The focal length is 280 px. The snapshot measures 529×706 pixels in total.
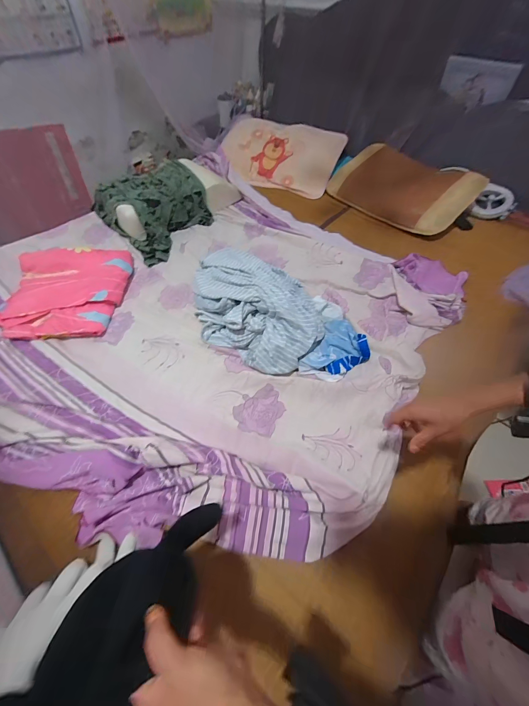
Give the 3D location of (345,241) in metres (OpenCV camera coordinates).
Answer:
(0.354, -0.486, 1.200)

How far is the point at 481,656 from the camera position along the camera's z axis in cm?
41.0

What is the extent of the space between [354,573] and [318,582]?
3.51 inches

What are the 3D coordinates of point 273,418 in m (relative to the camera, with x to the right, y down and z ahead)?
(0.025, 0.178, 0.750)

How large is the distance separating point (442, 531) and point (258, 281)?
32.49 inches

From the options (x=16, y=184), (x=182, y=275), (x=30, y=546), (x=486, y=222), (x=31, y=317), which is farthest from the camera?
(x=16, y=184)

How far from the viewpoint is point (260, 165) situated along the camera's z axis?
152.6 cm

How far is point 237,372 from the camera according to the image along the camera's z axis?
803 mm

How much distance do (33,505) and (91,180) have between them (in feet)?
6.584

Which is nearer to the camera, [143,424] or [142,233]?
[143,424]

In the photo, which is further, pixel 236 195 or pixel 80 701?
pixel 236 195

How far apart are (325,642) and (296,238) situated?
123.7 centimetres

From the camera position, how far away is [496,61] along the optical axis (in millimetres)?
1270

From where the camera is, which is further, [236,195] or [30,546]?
[236,195]

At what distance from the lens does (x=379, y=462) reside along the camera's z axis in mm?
650

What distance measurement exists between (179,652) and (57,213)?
2283 millimetres

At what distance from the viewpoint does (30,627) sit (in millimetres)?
355

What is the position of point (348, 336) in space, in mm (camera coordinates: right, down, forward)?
(269, -51, 877)

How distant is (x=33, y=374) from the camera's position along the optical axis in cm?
78.7

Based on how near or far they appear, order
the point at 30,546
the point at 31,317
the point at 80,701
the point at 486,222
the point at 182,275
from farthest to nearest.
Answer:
the point at 486,222, the point at 182,275, the point at 31,317, the point at 30,546, the point at 80,701

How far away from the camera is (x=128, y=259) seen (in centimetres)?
110.3

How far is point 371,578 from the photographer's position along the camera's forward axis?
1.922ft

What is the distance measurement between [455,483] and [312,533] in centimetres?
36.3
